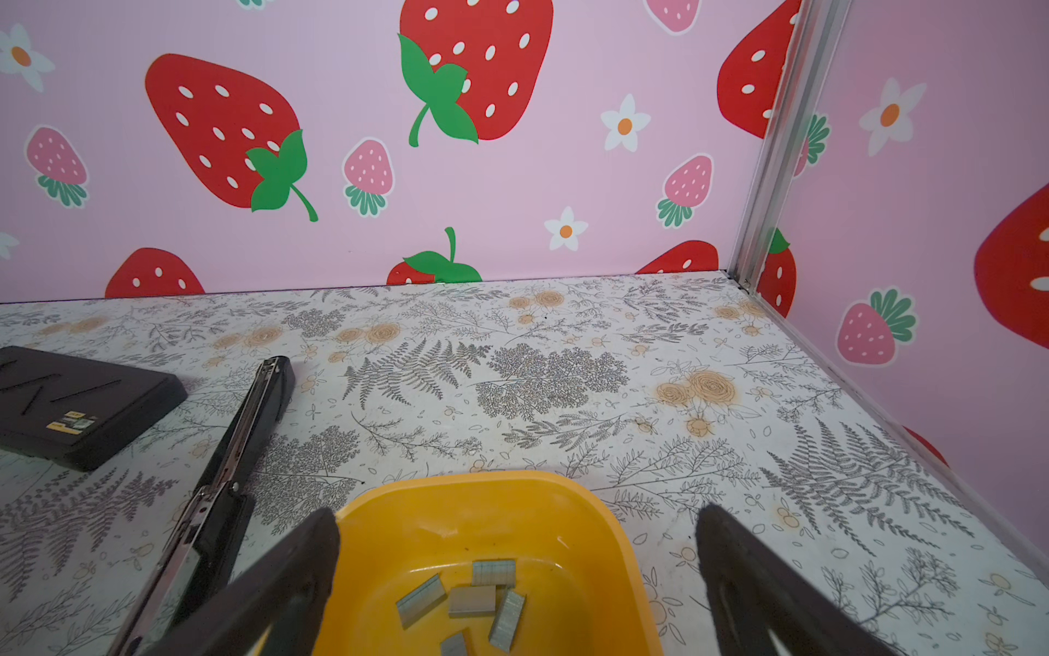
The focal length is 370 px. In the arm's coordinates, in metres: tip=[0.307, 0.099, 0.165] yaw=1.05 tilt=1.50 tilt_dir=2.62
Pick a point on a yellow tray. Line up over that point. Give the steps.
Yellow tray: pixel (417, 529)
Where the gripper would land: below the picture
Error right in the picture ≈ -0.064 m
Error up in the picture ≈ 0.074 m
Picture right, in the arm's axes = (cos(yaw), sin(yaw)) = (cos(1.05), sin(1.05)) = (0.498, 0.867)
Picture up, in the arm's axes = (-sin(yaw), cos(yaw)) = (-0.867, 0.498)
Move = error right × picture right + error up × picture up = -0.064 × (0.498, 0.867) + 0.074 × (-0.867, 0.498) = (-0.096, -0.019) m
New position = tip + move = (0.307, 0.099) + (-0.096, -0.019) = (0.211, 0.080) m
Length of the move = √((-0.096)² + (-0.019)²) = 0.098 m
Lined up before moving (within 0.02 m)? 0.098 ≥ 0.02, so no
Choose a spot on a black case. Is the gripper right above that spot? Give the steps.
Black case: pixel (115, 402)
Where the gripper would land: below the picture
Error right in the picture ≈ -0.362 m
Error up in the picture ≈ 0.196 m
Picture right, in the arm's axes = (cos(yaw), sin(yaw)) = (cos(1.05), sin(1.05)) = (0.498, 0.867)
Picture up, in the arm's axes = (-sin(yaw), cos(yaw)) = (-0.867, 0.498)
Move = error right × picture right + error up × picture up = -0.362 × (0.498, 0.867) + 0.196 × (-0.867, 0.498) = (-0.350, -0.216) m
New position = tip + move = (0.307, 0.099) + (-0.350, -0.216) = (-0.043, -0.117) m
Length of the move = √((-0.350)² + (-0.216)²) = 0.411 m
Lined up (within 0.02 m)? 0.411 ≥ 0.02, so no
